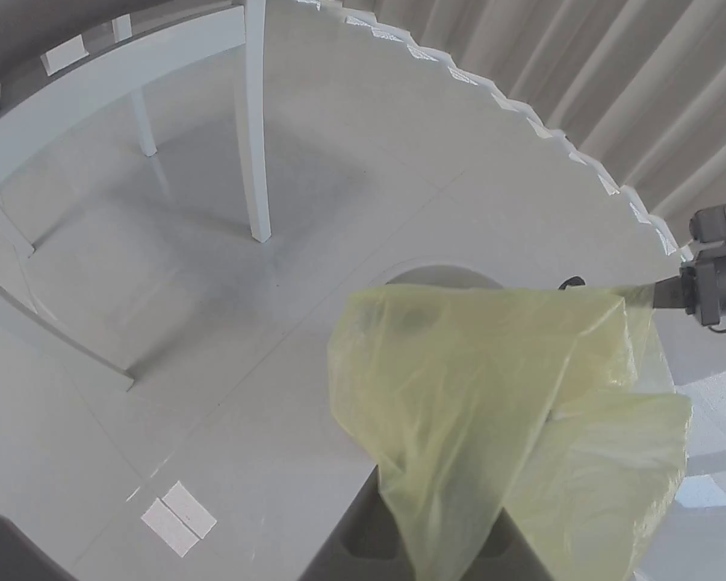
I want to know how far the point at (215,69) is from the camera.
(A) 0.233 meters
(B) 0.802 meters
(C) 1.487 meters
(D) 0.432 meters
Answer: (B)
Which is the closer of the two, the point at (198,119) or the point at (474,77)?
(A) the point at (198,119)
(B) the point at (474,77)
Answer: (A)
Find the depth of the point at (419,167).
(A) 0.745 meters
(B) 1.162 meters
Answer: (A)
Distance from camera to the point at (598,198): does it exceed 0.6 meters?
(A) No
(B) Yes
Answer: (B)
